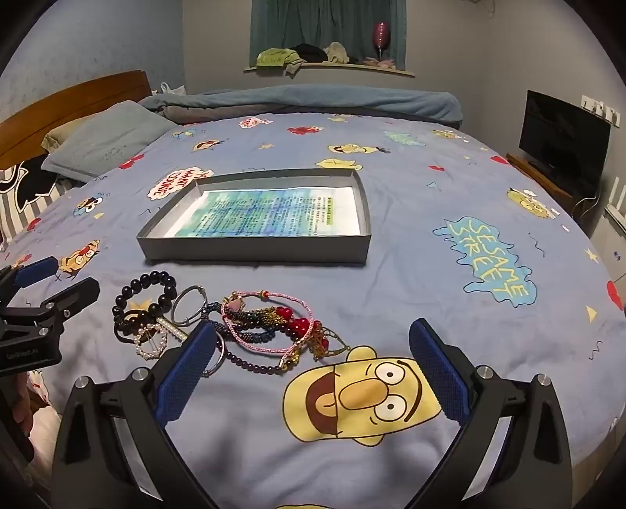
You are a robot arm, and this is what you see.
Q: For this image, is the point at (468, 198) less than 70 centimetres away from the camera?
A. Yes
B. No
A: A. Yes
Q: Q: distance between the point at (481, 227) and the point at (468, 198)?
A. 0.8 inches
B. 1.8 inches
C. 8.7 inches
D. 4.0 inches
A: D. 4.0 inches
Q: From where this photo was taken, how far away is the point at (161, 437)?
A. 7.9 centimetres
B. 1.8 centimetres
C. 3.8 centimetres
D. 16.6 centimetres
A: C. 3.8 centimetres
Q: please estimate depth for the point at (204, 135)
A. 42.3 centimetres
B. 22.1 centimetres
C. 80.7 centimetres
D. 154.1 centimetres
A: C. 80.7 centimetres
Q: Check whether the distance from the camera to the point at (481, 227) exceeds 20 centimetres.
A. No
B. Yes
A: B. Yes
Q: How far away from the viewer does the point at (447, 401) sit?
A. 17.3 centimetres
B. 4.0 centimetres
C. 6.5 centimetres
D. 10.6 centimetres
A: C. 6.5 centimetres
